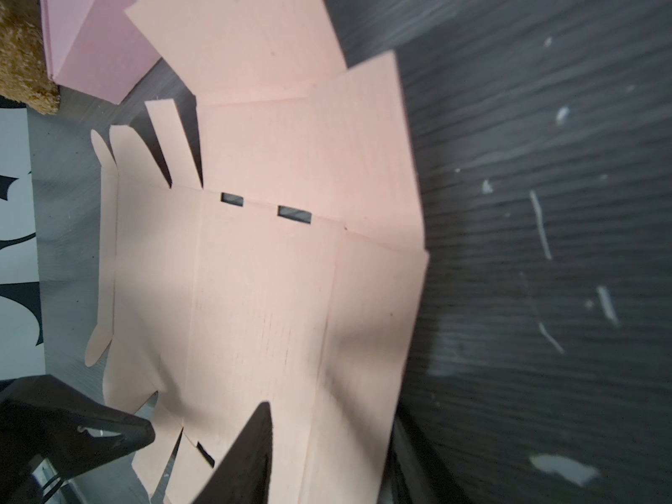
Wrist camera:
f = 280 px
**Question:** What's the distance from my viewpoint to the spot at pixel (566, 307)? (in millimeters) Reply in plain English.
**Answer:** Measured from the camera, the spot at pixel (566, 307) is 69mm away.

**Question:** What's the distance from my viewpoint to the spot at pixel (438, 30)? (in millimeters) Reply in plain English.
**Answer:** Measured from the camera, the spot at pixel (438, 30) is 84mm away.

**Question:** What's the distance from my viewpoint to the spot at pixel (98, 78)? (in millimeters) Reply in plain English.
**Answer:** Measured from the camera, the spot at pixel (98, 78) is 201mm away.

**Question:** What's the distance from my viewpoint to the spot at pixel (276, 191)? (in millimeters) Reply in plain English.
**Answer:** Measured from the camera, the spot at pixel (276, 191) is 116mm away.

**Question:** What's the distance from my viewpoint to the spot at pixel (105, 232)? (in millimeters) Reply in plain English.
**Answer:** Measured from the camera, the spot at pixel (105, 232) is 252mm away.

